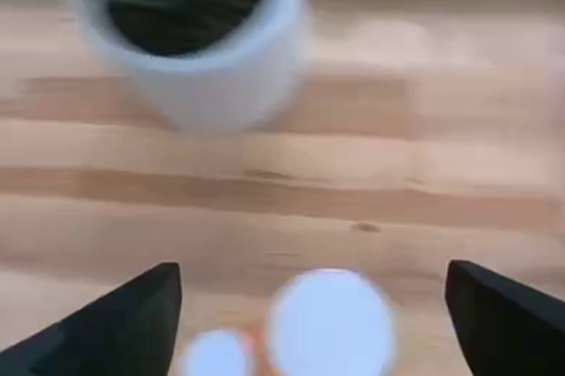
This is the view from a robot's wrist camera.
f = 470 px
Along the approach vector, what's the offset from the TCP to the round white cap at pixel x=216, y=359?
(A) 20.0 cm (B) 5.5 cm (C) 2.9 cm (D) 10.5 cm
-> (B) 5.5 cm
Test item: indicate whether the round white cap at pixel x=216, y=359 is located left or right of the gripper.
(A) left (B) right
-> (A) left
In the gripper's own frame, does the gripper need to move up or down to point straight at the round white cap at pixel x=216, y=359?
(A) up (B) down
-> (B) down
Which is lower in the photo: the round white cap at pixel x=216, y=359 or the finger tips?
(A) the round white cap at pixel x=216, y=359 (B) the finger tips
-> (A) the round white cap at pixel x=216, y=359
